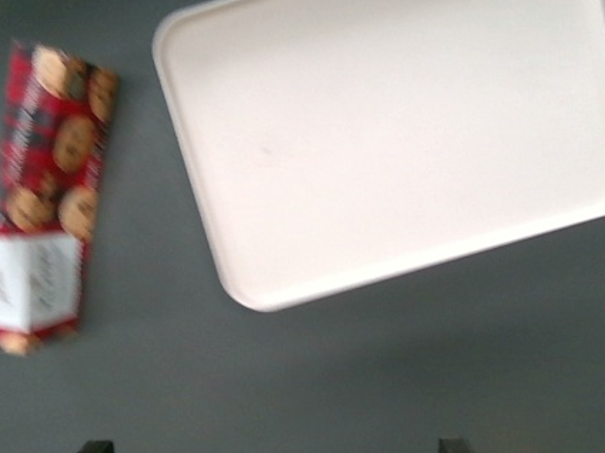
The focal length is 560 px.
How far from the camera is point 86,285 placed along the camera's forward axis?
510mm

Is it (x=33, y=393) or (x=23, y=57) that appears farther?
(x=33, y=393)

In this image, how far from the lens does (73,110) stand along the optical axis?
0.44 metres

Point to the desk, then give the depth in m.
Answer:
(324, 398), 0.507 m

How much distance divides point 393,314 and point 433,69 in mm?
218

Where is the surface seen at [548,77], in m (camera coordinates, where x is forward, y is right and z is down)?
(0.479, 0.212, -0.128)

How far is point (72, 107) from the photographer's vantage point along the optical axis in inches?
17.24

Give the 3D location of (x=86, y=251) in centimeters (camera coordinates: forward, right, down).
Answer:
(50.6, -19.7, 2.3)

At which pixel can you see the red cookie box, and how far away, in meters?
(43,197), 0.445 meters

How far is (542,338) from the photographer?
0.49m

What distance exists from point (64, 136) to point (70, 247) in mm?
102

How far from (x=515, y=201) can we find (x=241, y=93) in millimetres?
259

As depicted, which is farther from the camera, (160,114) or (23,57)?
(160,114)

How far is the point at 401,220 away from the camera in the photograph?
0.49m

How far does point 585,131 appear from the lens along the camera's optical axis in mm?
481

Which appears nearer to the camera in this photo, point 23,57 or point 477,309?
point 23,57

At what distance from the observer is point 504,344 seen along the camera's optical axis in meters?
0.50

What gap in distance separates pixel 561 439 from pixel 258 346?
0.30 meters

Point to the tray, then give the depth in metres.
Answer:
(403, 107), 0.486 metres

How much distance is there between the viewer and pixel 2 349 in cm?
51.8
